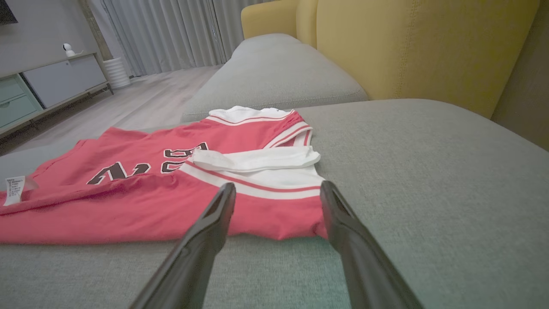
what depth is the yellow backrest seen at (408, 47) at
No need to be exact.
Approximately 47 centimeters
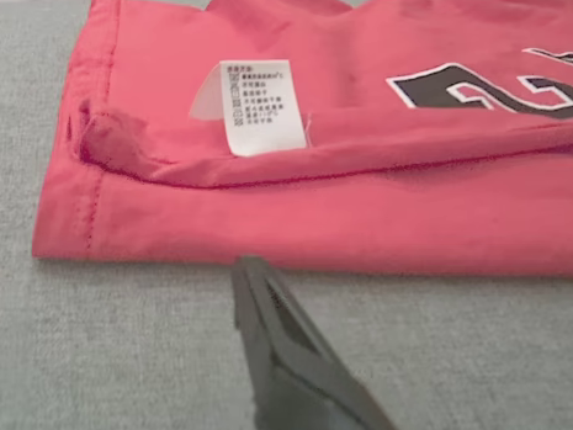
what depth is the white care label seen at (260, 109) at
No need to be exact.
Approximately 21 centimeters
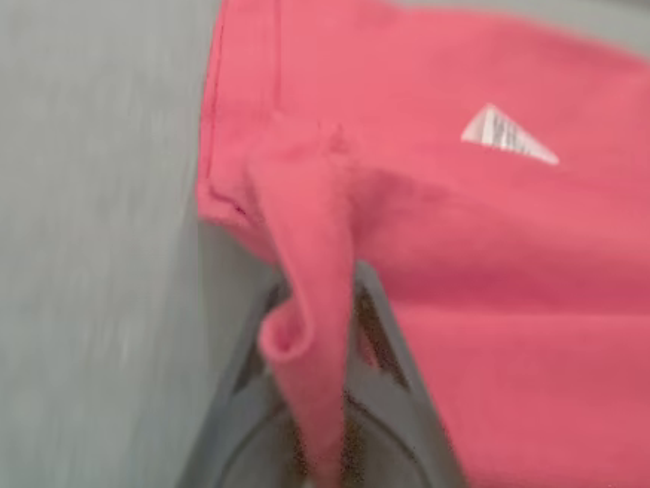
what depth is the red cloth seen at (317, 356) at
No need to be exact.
Approximately 8 centimeters
